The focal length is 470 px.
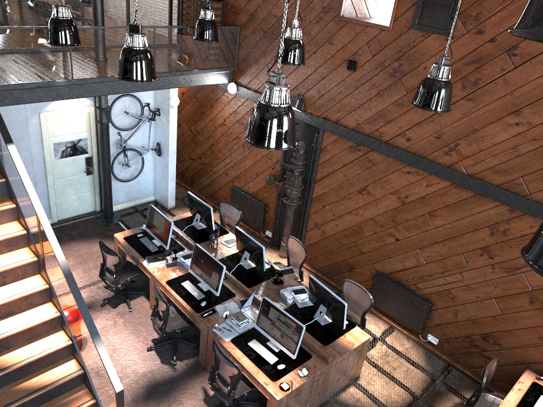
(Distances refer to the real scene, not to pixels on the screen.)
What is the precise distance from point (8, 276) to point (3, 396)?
125 centimetres

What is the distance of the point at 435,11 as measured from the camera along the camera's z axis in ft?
19.8

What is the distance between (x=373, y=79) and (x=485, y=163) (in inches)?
78.9

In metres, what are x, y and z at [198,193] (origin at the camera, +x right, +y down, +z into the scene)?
(-1.71, -0.24, 10.97)

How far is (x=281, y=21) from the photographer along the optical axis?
25.9ft

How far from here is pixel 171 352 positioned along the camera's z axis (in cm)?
672

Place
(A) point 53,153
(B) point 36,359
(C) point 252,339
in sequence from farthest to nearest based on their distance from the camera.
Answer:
(A) point 53,153 → (C) point 252,339 → (B) point 36,359

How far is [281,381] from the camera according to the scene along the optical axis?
5.55 m

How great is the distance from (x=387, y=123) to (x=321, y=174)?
159 centimetres

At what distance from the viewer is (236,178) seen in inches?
388

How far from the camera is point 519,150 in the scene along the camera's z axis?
571cm

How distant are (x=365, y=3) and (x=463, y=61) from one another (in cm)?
214

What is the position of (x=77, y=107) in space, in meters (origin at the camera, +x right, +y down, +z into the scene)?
(-3.59, -1.77, 8.70)

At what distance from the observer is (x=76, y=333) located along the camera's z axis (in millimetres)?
5084

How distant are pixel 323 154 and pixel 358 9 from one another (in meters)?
2.32

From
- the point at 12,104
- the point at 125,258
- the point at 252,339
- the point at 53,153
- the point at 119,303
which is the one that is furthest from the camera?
the point at 53,153

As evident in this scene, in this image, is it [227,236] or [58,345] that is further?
[227,236]

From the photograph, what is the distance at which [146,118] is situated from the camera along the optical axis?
9.39m

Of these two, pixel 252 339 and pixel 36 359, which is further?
pixel 252 339

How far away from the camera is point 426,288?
7.17 meters

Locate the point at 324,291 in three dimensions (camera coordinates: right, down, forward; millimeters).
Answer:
(718, 1183, 6339)

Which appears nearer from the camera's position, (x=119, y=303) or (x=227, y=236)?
(x=119, y=303)

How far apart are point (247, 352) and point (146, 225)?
122 inches
